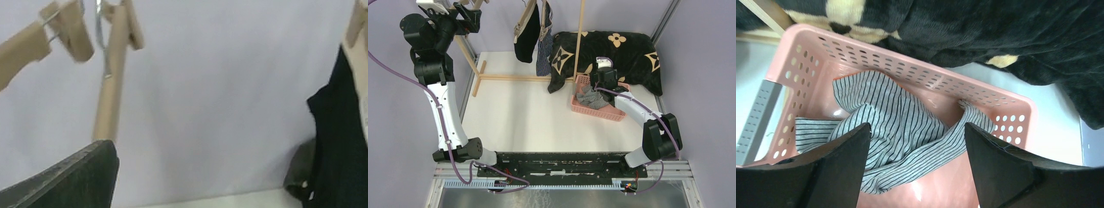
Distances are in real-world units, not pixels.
(1) How far is point <162, 120> to point <59, 109>? Answer in a sentence.
Solution: The distance is about 14.4 centimeters.
(2) Estimate how far from the lens point <100, 201> is. Answer in a sentence.
Solution: That's 13.5 centimeters.
(3) quick check: point <124, 183> or point <59, 109> closer to cam? Answer in a sentence.
Solution: Point <59, 109> is closest.
(4) Report the point-to-point distance between point <124, 183> and point <192, 160>. Tell me briefly.
Solution: Looks like 11.9 centimeters.
(5) how far apart point <320, 206> and point <79, 204>
Tell me briefly.
Solution: Just about 41.9 centimeters.
